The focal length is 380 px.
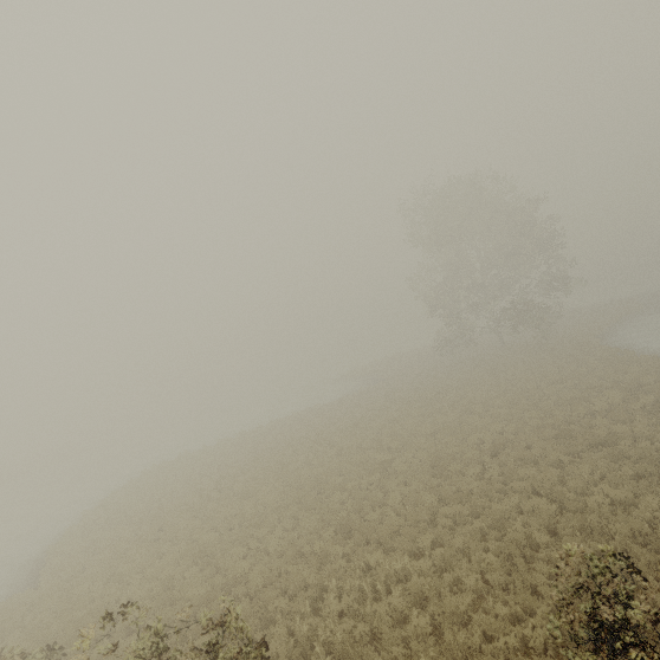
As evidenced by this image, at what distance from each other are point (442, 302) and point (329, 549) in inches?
1057

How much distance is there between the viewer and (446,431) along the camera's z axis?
2080 cm

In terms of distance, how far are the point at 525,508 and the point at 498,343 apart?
3162cm

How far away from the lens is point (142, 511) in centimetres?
2163

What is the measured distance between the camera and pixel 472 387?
27629 millimetres

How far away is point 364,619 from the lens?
31.2ft

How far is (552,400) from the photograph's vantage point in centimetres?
2126

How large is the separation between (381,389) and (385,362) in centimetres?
1734

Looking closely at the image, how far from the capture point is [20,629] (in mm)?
13401

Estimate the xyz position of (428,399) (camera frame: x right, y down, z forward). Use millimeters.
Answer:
(7199, 5210, 27892)

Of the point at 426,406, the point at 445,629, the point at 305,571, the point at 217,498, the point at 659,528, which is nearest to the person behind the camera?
the point at 445,629

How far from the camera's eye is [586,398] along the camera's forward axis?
19.7 meters

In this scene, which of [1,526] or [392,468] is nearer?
[392,468]

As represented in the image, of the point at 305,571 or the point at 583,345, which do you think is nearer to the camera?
the point at 305,571

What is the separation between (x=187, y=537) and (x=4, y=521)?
27.9 m

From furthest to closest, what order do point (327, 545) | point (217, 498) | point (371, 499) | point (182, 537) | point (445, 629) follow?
point (217, 498)
point (182, 537)
point (371, 499)
point (327, 545)
point (445, 629)

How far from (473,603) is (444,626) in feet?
4.30

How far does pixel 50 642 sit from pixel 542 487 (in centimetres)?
1737

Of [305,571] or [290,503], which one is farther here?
[290,503]

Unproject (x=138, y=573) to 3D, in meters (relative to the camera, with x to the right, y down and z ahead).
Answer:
(-8.16, 10.43, 15.58)

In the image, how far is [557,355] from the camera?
2951 cm
